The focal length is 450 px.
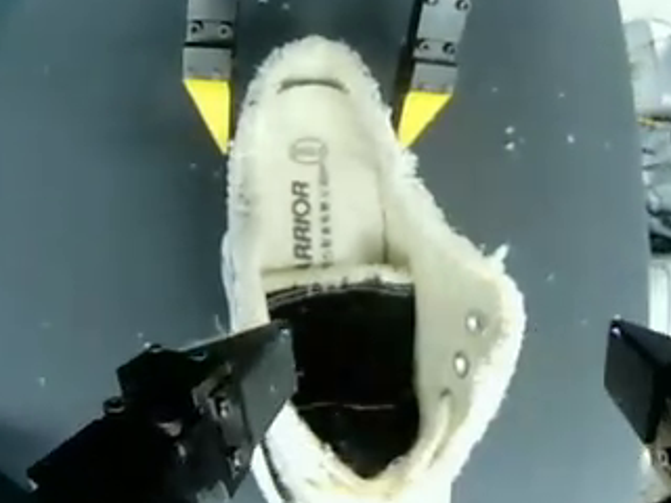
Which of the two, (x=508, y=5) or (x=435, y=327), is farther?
(x=508, y=5)

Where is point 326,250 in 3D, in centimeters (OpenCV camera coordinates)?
(-0.4, 0.0, 20.2)

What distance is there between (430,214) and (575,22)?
7.79 inches

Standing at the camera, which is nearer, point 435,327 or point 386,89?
point 435,327

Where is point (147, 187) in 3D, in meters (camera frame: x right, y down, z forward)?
(-0.097, -0.028, 0.211)

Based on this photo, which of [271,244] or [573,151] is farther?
[573,151]

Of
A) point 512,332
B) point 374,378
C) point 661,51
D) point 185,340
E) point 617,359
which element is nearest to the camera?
point 617,359

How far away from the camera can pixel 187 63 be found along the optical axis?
15.4cm

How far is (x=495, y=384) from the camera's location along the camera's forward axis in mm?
140

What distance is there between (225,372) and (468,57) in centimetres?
21.9

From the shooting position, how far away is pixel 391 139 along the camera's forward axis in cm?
17.8

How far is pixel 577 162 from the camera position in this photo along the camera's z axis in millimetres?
245

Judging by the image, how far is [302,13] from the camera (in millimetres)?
214

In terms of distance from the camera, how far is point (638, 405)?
0.078 meters

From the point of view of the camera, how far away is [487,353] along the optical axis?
5.47 inches

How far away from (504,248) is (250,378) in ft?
0.619

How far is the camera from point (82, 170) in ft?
0.672

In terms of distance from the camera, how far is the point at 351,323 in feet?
0.641

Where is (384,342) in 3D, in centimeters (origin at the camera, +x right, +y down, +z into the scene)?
(2.1, 4.1, 19.5)

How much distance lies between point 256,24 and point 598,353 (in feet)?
0.969

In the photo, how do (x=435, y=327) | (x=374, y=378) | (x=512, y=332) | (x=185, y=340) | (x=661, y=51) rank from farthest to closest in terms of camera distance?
(x=661, y=51) > (x=185, y=340) > (x=374, y=378) > (x=435, y=327) > (x=512, y=332)

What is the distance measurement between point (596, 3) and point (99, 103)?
1.086 feet

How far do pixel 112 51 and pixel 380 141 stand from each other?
0.514 feet
